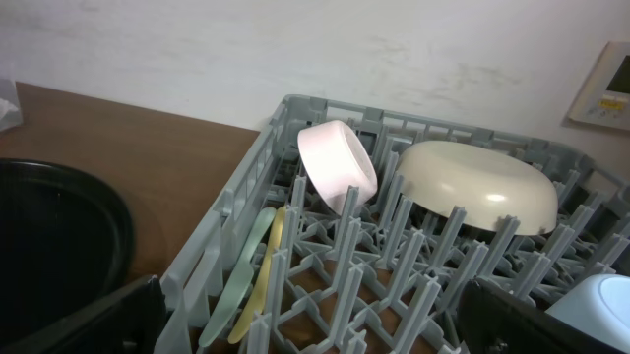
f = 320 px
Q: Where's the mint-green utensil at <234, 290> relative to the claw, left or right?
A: left
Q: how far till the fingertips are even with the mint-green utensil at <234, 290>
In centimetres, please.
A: 12.9
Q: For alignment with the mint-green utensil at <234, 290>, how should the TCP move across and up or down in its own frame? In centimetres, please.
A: 6.5 left, then 12.5 down
